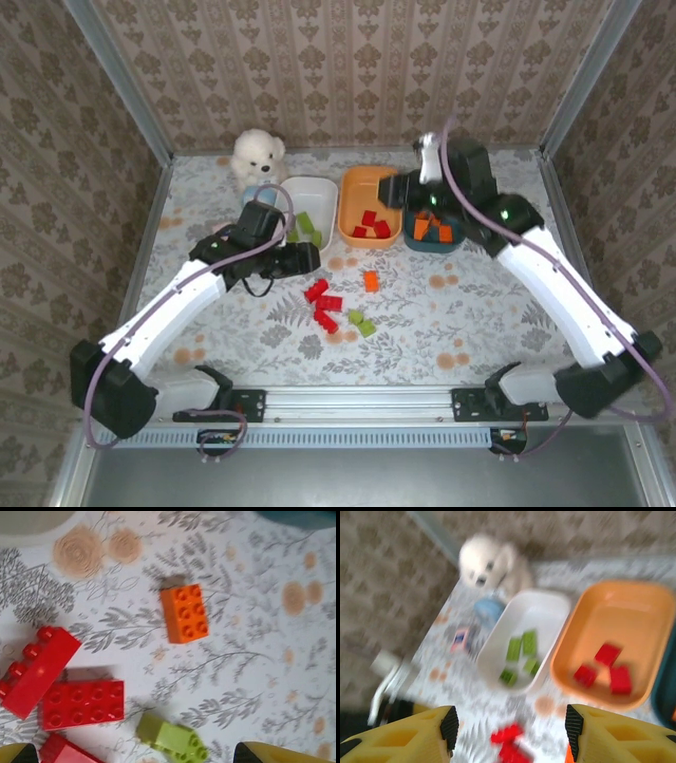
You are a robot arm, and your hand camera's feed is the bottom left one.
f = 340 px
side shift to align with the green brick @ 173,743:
right by 3.4 cm
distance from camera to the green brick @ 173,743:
26.9 cm
